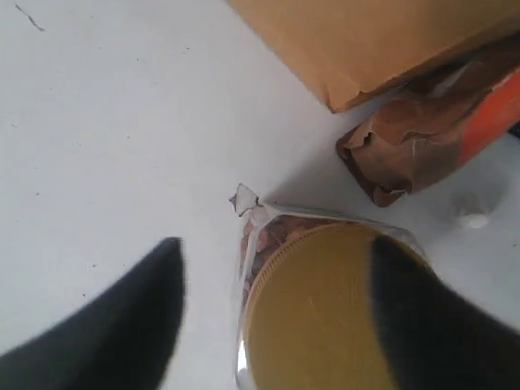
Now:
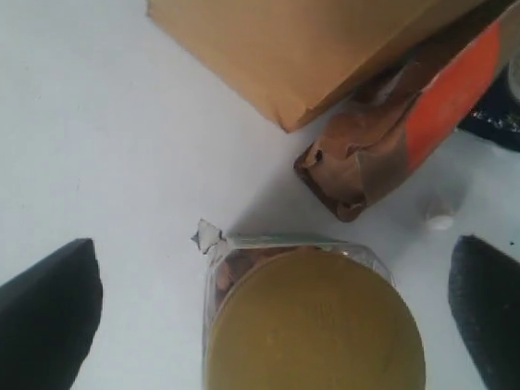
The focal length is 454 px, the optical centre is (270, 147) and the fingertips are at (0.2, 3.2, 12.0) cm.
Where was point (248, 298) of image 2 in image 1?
[295, 260]
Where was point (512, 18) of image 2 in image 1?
out of view
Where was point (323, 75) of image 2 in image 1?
[391, 61]
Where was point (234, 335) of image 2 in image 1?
[278, 292]
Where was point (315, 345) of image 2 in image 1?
[354, 314]
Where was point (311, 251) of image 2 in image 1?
[356, 226]
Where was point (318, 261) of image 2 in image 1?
[364, 237]
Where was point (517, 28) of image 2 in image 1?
out of view
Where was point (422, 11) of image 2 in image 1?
out of view
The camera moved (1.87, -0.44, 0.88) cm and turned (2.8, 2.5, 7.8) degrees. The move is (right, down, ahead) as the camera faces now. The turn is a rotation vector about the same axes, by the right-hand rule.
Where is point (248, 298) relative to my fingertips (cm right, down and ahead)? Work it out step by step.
Match in image 1: (295, 260)
Lens distortion: small
With the camera's turn undone = (295, 260) rotated by (-2.8, -2.5, -7.8) degrees = (292, 280)
Parallax in x = 292 − 248 = 44 px
Pixels from centre = 292 − 270 = 22 px
Depth = (focal length × move right − pixels from centre × move ahead) ÷ parallax = (454 × 1.87 − 22 × 0.88) ÷ 44 = (848.98 − 19.36) ÷ 44 = 829.62 ÷ 44 = 18.9 cm
Right of the camera = (x − centre x) × depth ÷ focal length = (248 − 270) × 18.9 ÷ 454 = -0.9 cm
Down from the camera = (y − centre y) × depth ÷ focal length = (298 − 147) × 18.9 ÷ 454 = 6.3 cm
From the fingertips = (right, down, depth) − fingertips = (-0.9, 6.3, 18.9) − (0.2, 3.2, 12.0) = (-1.1, 3.1, 6.9) cm
Between the fingers? no
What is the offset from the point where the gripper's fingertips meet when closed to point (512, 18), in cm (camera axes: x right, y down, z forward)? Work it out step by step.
Match in image 1: out of view, so can't triangulate
Estimated depth ≈ 21.8 cm
Right of the camera ≈ 11.5 cm
Down from the camera ≈ -6.1 cm
From the fingertips = (right, down, depth) − fingertips = (11.5, -6.1, 21.8) − (0.2, 3.2, 12.0) = (11.3, -9.3, 9.8) cm
Between the fingers? no
